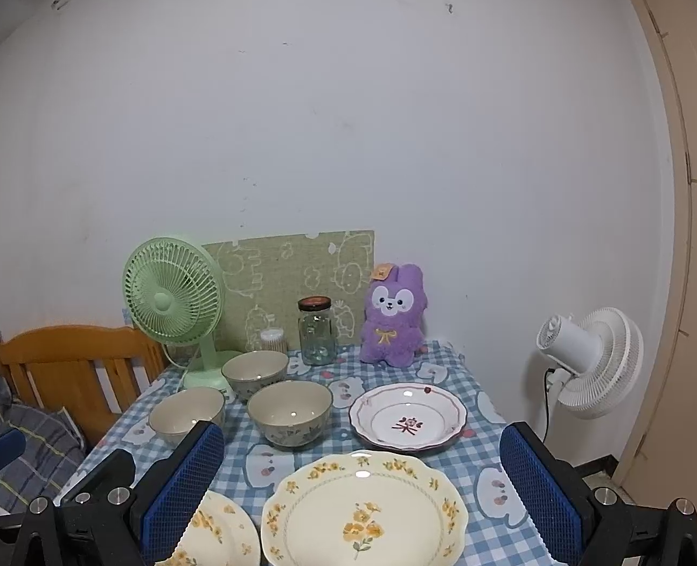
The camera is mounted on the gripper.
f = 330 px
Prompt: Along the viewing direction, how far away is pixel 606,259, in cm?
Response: It's roughly 77.6 centimeters from the lens.

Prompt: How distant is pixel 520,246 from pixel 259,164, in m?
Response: roughly 0.662 meters

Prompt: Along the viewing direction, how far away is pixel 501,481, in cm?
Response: Its depth is about 33.0 centimeters.

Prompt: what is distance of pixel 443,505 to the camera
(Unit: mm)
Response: 288 millimeters.

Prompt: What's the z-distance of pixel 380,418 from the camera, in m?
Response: Depth: 0.491 meters.

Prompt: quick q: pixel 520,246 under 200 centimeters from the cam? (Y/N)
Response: Y.

